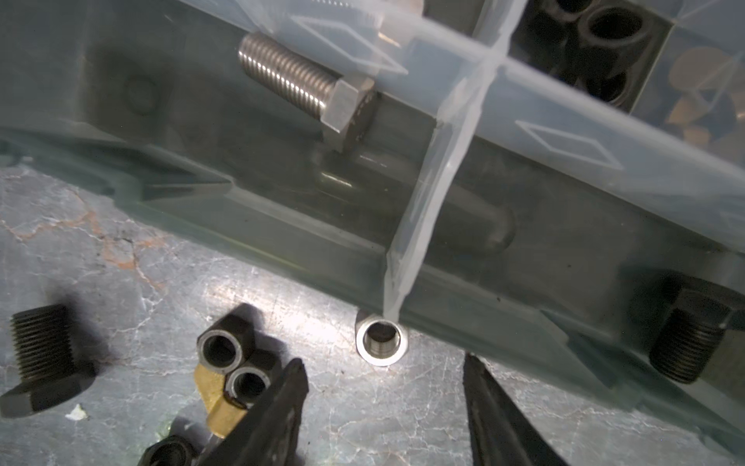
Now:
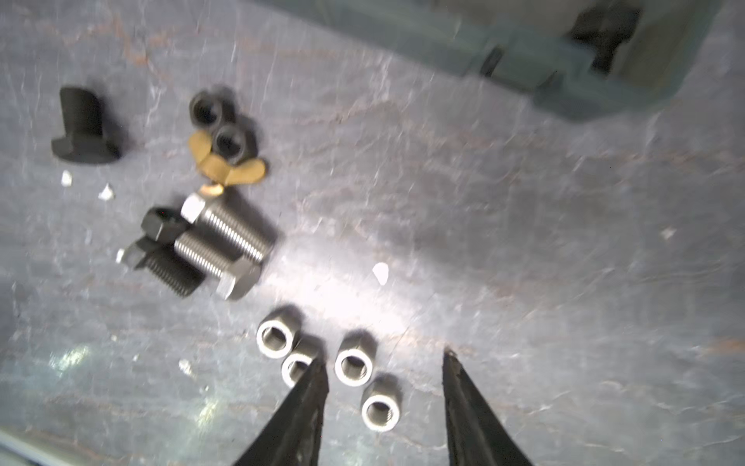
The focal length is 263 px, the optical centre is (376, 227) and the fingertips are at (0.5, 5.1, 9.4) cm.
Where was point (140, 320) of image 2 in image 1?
out of view
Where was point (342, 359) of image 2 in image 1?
out of view
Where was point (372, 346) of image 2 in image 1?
out of view
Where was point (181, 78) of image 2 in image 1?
[183, 289]
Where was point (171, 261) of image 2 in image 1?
out of view
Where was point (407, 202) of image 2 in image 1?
[463, 433]
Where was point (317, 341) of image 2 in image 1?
out of view
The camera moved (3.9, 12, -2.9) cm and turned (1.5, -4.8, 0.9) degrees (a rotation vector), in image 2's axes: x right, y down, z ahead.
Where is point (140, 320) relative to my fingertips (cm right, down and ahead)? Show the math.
Match in image 1: out of view, so can't triangulate
Depth by eye ≈ 19.0 cm
Right of the camera ≈ -17.1 cm
Down from the camera ≈ 6.3 cm
From the fingertips = (right, down, depth) - fingertips = (-17.1, 6.3, 19.0) - (0.5, 5.1, 9.4) = (-17.6, 1.2, 9.6) cm
Between the fingers? no
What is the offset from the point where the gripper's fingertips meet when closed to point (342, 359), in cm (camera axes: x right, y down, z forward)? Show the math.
Match in image 1: out of view, so can't triangulate
Depth by eye ≈ 16.6 cm
Right of the camera ≈ -2.1 cm
Down from the camera ≈ 7.8 cm
From the fingertips = (right, down, depth) - fingertips = (-2.1, 7.8, 16.6) - (0.5, 5.1, 9.4) = (-2.6, 2.7, 7.2) cm
Between the fingers? no
